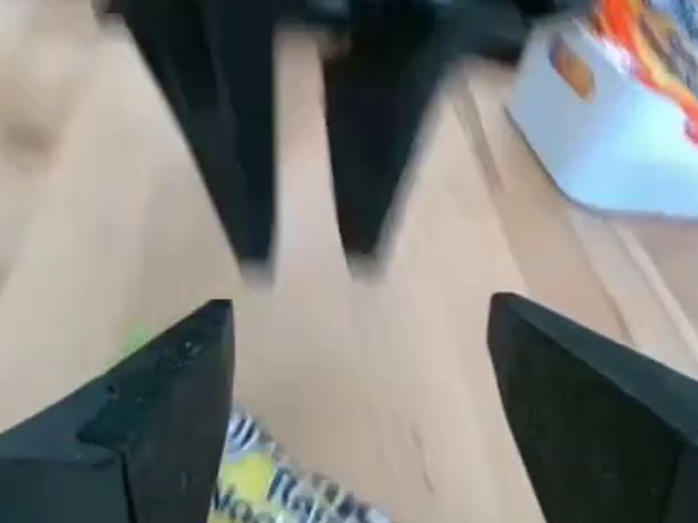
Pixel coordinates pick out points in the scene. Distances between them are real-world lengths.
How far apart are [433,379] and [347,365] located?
38 millimetres

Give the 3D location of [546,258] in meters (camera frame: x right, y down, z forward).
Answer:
(0.108, -0.002, 0.345)

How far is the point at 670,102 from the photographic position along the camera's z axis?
1.101 ft

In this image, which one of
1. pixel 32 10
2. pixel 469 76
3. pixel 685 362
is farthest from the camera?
pixel 469 76

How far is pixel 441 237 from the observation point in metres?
0.330

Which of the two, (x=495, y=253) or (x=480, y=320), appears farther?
(x=495, y=253)

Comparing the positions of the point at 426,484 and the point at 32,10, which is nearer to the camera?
the point at 426,484

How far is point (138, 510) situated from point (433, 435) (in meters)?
0.189

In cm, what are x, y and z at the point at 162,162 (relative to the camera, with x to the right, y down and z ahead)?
(-9.6, -5.1, 30.6)

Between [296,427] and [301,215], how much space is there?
118mm

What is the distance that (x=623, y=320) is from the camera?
32.8 centimetres

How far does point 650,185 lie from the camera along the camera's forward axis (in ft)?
1.250

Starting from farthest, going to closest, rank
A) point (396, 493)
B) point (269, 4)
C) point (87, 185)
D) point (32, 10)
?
point (32, 10) > point (87, 185) > point (396, 493) > point (269, 4)

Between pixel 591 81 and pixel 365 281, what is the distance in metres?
0.192

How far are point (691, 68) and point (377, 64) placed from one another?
259 millimetres

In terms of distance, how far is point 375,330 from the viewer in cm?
27.1

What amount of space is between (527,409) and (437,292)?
207 mm

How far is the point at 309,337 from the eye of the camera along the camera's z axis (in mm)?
257

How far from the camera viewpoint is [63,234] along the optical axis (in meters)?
0.254

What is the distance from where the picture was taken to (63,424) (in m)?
0.065

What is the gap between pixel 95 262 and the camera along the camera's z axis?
0.816 feet

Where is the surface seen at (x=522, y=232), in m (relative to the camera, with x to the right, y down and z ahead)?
(0.098, -0.017, 0.357)

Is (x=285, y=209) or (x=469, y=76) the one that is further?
(x=469, y=76)
